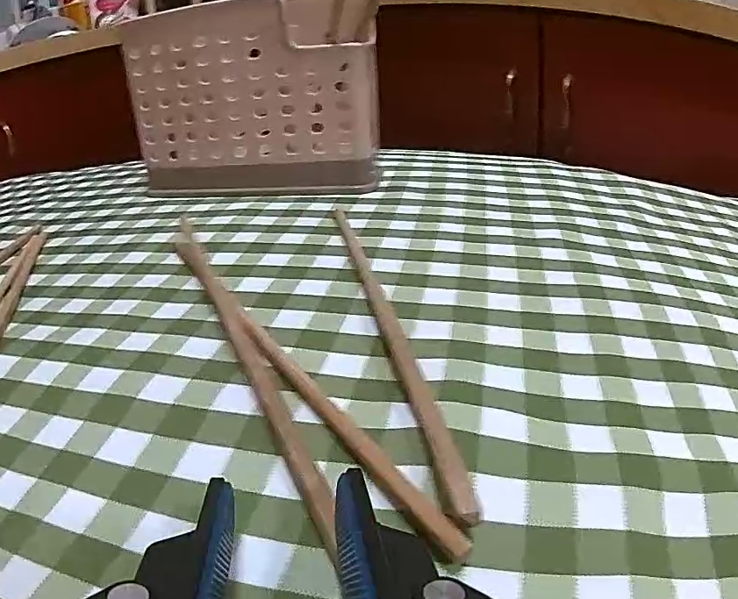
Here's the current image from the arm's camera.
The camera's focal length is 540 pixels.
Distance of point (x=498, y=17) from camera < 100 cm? Yep
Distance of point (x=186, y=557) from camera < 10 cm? Yep
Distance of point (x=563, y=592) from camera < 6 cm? Nope
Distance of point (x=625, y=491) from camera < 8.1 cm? Nope
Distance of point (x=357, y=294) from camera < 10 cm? Nope
